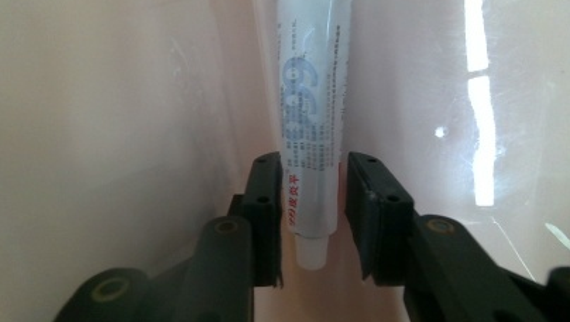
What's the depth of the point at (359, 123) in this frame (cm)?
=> approximately 13.8cm
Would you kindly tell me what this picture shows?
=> The picture shows a black gripper with its fingers on either side of a whitish printed tube, against a pale, shiny surface.
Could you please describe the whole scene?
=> A whitish tube with blue and red printing and a pale cap lies between the black fingers of a gripper. Behind it is a smooth, pale, glossy surface with bright reflections on the right side.
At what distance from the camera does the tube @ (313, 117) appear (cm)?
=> approximately 8.9cm
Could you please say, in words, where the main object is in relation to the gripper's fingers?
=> The whitish tube is between the two black gripper fingers.
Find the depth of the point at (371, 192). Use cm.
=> approximately 7.8cm
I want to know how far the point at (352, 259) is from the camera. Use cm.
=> approximately 15.0cm
